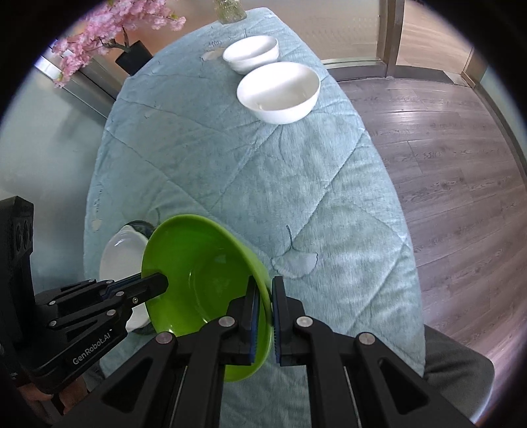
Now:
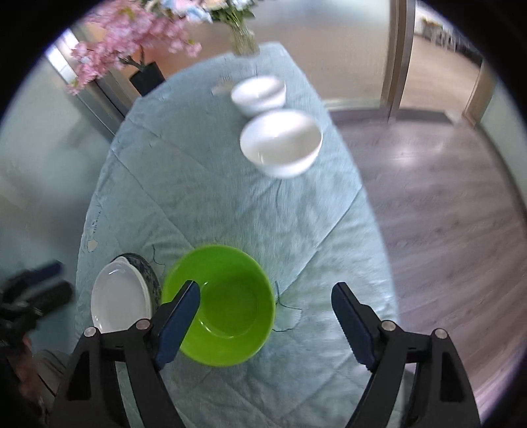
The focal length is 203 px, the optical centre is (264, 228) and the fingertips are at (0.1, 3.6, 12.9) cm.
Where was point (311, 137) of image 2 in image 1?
[309, 83]
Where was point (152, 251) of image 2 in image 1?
[156, 214]
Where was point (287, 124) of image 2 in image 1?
[283, 74]
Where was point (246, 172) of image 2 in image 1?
[246, 124]
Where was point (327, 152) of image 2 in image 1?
[327, 98]
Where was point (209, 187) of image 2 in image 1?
[209, 142]
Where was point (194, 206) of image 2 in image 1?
[196, 163]
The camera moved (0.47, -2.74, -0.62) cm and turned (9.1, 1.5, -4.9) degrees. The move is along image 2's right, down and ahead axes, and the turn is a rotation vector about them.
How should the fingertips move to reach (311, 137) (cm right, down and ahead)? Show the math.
Match in image 1: (309, 83)
Lens distortion: too large to triangulate
Estimated depth ~ 26.4 cm
Right of the camera ~ 6.7 cm
Down from the camera ~ -13.0 cm
From the fingertips = (right, down, depth) - fingertips = (6.7, -13.0, 26.4) - (0.1, 3.6, 12.9) = (6.6, -16.6, 13.5) cm
Between the fingers? no
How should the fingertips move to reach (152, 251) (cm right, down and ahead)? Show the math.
Match in image 1: (156, 214)
Lens distortion: too large to triangulate
Estimated depth ~ 28.6 cm
Right of the camera ~ -17.9 cm
Down from the camera ~ 3.7 cm
From the fingertips = (right, down, depth) - fingertips = (-17.9, 3.7, 28.6) - (0.1, 3.6, 12.9) = (-18.0, 0.1, 15.7) cm
Between the fingers? no
